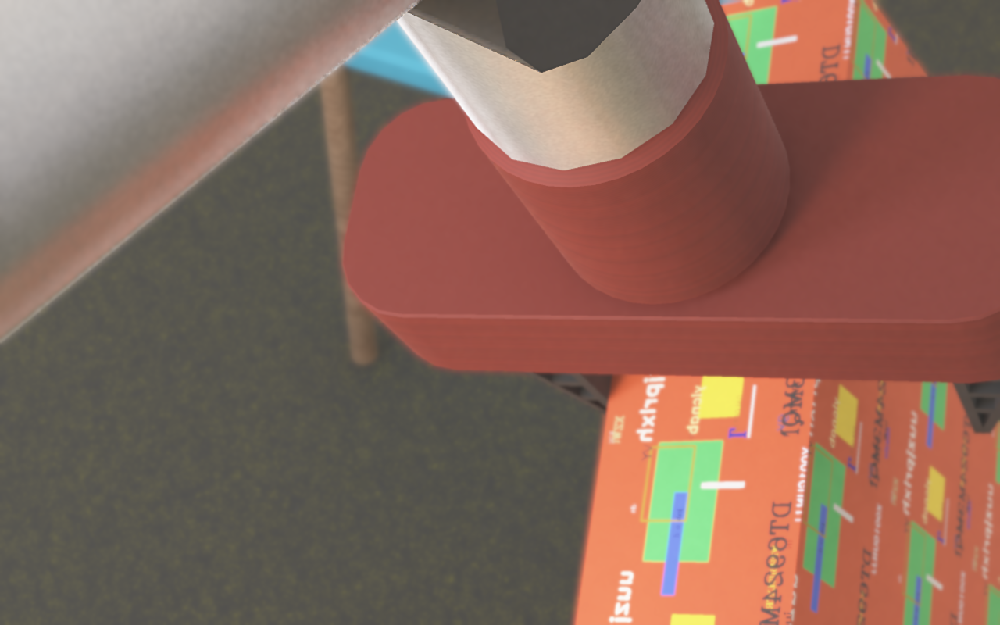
Compute the depth of the spot at pixel <373, 28> in camera coordinates. Report lengths in centimetres. Reply in plain English.
Its depth is about 19.2 cm.
Quick one: depth of the spot at pixel <398, 124>, in centimetres? Reply in plain English.
I'd estimate 36.8 cm.
Need depth of the spot at pixel <414, 424> from the camera. Report lengths in centimetres. Reply in plain English.
Roughly 175.5 cm from the viewpoint.
